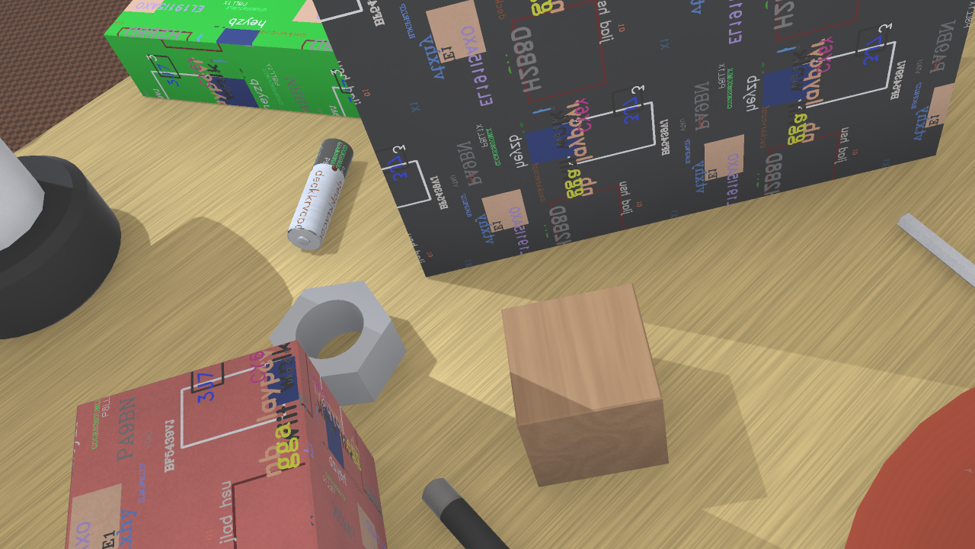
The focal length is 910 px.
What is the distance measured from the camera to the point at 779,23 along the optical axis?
27.9cm

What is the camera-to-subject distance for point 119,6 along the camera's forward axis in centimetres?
201.6

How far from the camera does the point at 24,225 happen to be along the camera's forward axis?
355 mm

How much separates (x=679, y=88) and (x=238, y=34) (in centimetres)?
20.9

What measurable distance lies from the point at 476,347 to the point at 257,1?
0.202 m

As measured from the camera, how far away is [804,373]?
293mm

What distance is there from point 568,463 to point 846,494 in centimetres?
8.1

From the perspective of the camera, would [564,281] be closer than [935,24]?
No

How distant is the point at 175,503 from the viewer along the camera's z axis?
0.224 m

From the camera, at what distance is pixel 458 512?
10.91 inches

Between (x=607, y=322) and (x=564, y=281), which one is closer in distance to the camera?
(x=607, y=322)

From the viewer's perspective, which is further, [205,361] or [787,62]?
[205,361]

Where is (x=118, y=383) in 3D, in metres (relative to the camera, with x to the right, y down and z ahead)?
(-0.140, 0.041, 0.347)

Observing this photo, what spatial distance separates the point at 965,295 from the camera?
0.980 ft

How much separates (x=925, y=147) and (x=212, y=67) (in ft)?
0.990

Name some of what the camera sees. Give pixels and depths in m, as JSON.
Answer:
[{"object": "block", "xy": [585, 386], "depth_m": 0.259}, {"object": "nut", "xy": [337, 319], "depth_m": 0.333}]

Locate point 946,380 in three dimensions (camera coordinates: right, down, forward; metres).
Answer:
(0.142, 0.033, 0.282)

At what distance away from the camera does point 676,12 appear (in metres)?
0.270
